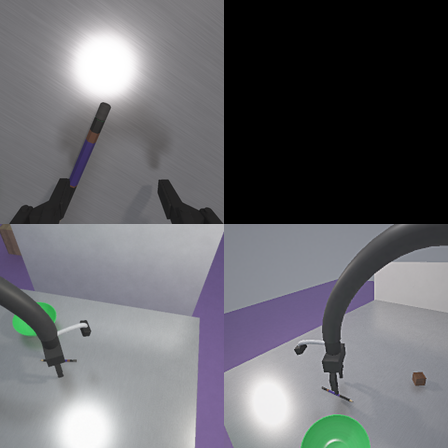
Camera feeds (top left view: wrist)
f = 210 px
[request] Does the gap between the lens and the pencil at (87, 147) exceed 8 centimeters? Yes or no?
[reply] yes
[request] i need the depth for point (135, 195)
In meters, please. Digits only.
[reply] 0.193
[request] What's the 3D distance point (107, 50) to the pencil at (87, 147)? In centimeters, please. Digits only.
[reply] 7.7
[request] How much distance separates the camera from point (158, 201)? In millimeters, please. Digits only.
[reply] 195
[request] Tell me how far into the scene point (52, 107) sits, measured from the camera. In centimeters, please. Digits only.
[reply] 16.6
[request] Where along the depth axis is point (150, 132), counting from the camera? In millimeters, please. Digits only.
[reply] 174
